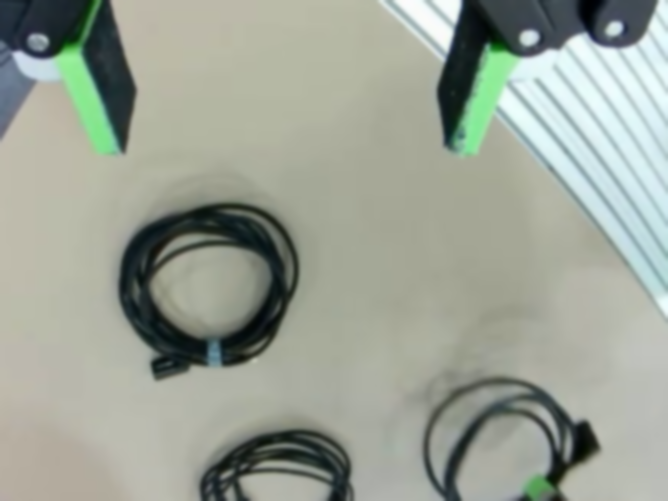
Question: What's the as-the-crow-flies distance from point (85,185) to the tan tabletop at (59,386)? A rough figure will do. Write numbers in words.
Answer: Eighteen centimetres.

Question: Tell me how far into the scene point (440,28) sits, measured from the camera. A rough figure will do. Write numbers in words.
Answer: Fifty-five centimetres.

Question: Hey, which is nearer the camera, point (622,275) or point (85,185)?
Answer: Point (85,185).

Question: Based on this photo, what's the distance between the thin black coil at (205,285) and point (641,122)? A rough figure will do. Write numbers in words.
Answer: Fifty-nine centimetres.

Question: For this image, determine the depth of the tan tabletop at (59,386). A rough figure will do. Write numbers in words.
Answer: Forty-four centimetres.

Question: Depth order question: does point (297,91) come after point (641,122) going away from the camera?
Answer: No.

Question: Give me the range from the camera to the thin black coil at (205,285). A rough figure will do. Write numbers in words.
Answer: Forty-four centimetres.

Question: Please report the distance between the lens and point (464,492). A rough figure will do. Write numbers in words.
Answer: Fifty-nine centimetres.

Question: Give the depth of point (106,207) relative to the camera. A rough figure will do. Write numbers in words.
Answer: Forty centimetres.

